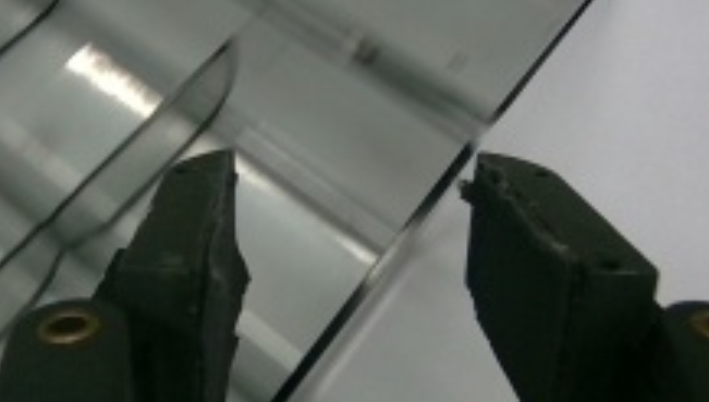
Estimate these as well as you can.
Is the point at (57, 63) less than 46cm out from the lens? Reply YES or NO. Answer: YES.
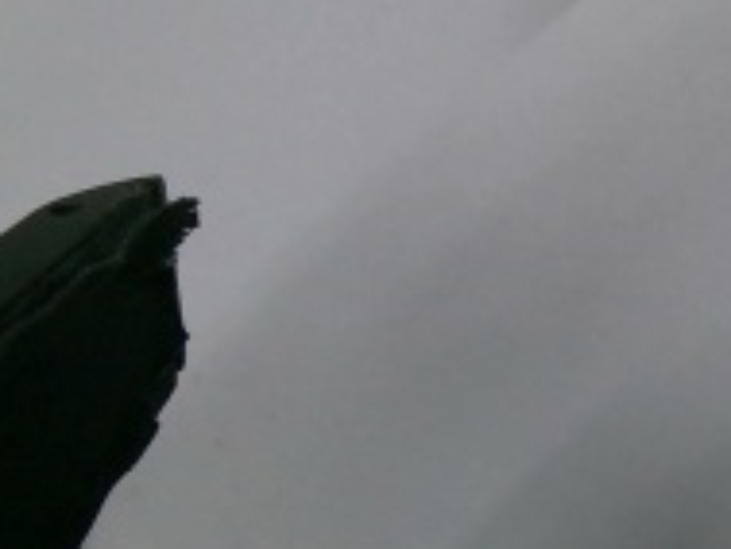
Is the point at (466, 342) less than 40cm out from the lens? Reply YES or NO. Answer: YES.
